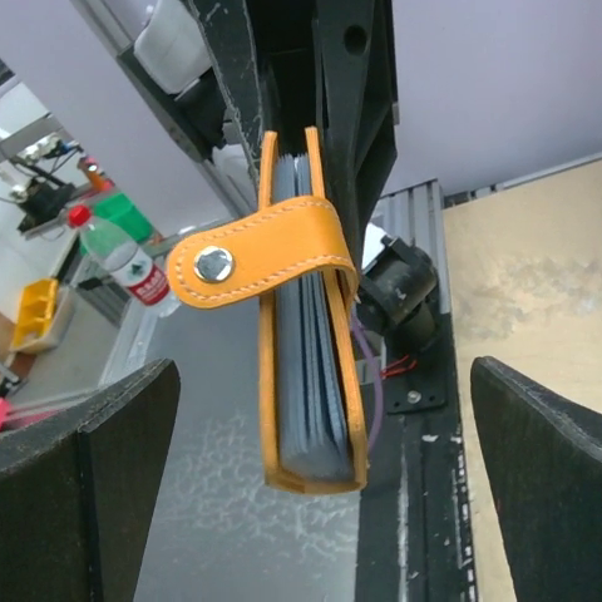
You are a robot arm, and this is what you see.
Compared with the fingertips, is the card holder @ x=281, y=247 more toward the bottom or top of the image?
top
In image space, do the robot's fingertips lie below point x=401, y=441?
no
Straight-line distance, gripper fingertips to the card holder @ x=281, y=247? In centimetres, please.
3.6 centimeters
